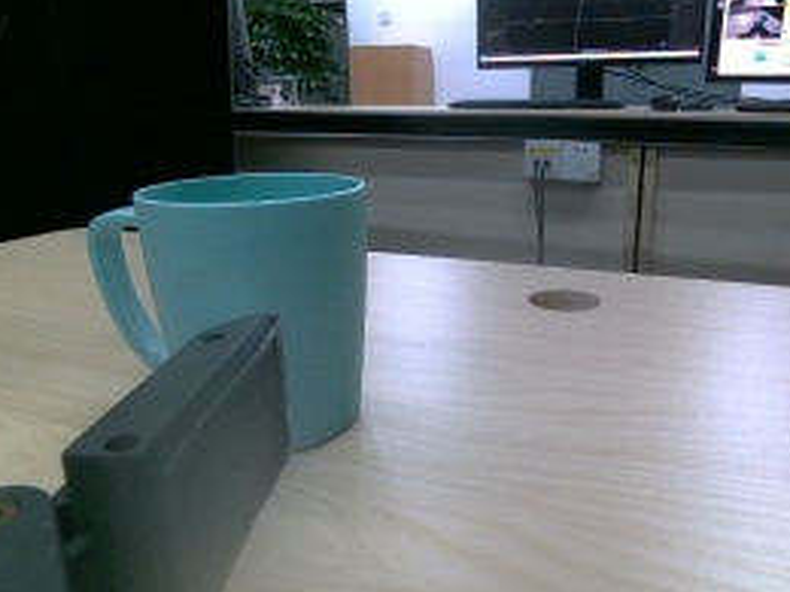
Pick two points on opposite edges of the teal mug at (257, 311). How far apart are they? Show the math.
True size ~ 10.6 cm
Edges: (110, 311), (363, 311)
Size in the image = 363 - 110 = 253 px
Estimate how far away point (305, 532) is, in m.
0.214
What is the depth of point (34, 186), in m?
1.196
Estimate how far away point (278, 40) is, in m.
2.114
